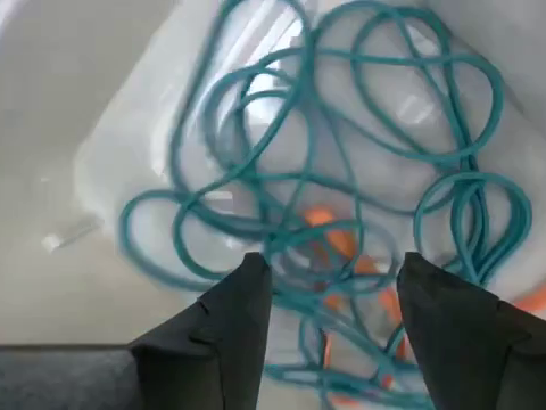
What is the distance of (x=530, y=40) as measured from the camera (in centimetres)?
9.8

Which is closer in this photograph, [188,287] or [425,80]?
[425,80]

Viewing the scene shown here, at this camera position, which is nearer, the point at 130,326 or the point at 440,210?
the point at 440,210

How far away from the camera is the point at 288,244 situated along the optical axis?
122 mm

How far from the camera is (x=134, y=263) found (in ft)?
0.441

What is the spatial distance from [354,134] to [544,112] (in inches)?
2.23

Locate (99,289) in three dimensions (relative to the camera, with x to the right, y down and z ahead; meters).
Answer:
(-0.064, 0.031, 0.140)

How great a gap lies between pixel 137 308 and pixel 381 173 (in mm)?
101

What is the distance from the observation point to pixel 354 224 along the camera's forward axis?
117mm

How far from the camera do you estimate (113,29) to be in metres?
0.112

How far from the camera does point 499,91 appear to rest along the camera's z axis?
0.104 meters

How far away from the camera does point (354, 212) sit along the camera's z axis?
0.382ft

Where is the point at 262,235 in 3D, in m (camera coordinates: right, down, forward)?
(-0.003, 0.010, 0.123)

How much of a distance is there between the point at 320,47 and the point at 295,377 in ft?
0.373

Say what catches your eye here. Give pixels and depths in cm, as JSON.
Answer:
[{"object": "light grey basket", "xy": [34, 171], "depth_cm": 13.1}]

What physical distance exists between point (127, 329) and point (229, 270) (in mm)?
50

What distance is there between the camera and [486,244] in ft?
0.364
